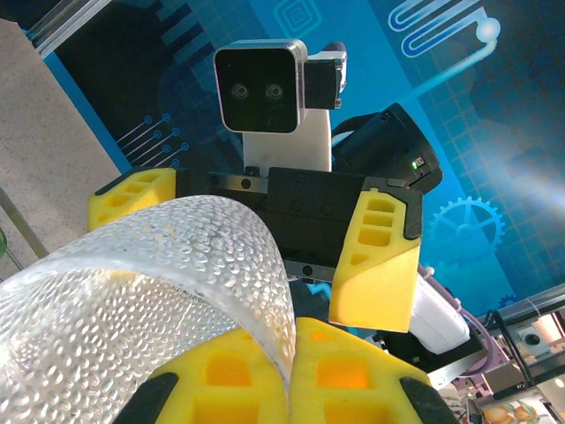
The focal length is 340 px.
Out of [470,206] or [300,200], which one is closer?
[300,200]

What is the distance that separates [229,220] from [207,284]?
0.036 metres

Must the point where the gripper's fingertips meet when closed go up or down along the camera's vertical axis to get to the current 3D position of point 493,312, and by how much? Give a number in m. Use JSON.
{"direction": "down", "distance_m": 0.147}

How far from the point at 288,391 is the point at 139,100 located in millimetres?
809

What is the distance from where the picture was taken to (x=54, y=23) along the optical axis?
693 mm

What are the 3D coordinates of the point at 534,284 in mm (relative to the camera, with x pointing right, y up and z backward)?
(546, -159, -735)

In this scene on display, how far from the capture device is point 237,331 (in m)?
0.080

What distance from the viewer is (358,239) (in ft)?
0.405

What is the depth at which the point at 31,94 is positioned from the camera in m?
0.607

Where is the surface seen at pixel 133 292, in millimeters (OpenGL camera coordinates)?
(-49, -27, -113)

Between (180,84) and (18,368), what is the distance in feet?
2.391

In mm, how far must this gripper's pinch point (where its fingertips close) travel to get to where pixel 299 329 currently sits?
13

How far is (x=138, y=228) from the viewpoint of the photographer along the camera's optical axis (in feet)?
0.252

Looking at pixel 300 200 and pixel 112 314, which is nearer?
pixel 112 314

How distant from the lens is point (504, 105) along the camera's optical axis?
25.55 inches

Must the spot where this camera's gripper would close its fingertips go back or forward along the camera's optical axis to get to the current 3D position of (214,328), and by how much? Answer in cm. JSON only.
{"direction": "forward", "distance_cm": 2.7}

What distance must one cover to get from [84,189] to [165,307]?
58.7cm

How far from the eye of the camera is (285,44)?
0.514ft

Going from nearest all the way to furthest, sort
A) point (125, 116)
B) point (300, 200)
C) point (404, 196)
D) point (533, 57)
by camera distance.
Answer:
point (404, 196), point (300, 200), point (533, 57), point (125, 116)

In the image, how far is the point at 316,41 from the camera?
0.665 metres

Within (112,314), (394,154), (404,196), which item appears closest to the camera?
(112,314)

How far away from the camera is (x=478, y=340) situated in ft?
1.324

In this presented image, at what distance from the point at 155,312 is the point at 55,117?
67.2cm

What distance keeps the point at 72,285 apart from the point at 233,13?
28.13 inches

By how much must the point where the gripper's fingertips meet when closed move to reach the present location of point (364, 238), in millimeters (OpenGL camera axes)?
(28, 25, -32)

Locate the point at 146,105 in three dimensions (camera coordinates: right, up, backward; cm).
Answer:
(-30.0, 23.3, -75.1)

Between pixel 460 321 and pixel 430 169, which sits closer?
pixel 430 169
